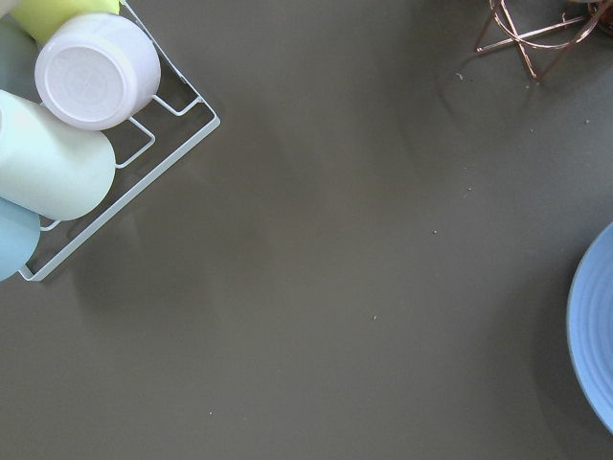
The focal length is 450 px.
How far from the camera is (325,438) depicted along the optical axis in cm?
37.2

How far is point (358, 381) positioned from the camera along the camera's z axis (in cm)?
37.7

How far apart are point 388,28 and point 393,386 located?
0.324 metres

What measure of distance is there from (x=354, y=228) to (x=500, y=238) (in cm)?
12.5

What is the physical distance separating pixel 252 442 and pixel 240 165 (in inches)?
9.54

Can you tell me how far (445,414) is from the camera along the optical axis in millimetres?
368

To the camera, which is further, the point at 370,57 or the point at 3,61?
the point at 370,57

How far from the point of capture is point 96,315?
0.402 m

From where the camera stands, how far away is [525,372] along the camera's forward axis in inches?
14.48

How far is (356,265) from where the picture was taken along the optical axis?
39.0 centimetres

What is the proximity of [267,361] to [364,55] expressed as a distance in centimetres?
29.3

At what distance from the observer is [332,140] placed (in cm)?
40.8

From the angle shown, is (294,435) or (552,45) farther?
(552,45)

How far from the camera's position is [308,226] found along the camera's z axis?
15.68 inches

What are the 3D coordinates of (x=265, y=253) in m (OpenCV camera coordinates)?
(-0.037, 0.019, 0.398)

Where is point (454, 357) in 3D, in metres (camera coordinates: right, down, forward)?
(0.124, 0.105, 0.373)

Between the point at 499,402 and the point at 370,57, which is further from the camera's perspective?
the point at 370,57

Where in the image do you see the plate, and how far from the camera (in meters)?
(595,336), 0.358 meters
